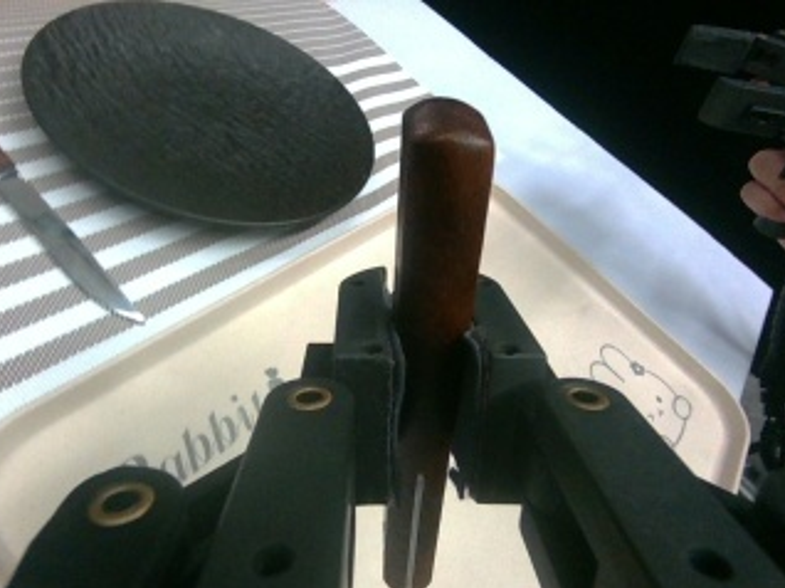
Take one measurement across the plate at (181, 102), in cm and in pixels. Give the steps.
Real size ≈ 20.1 cm
Edge pixels: (23, 56), (368, 171)
Size in pixels = √((368 - 23)² + (171 - 56)²) = 364 px
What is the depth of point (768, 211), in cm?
35.4
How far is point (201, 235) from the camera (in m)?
0.29
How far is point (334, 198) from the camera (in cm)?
32.3
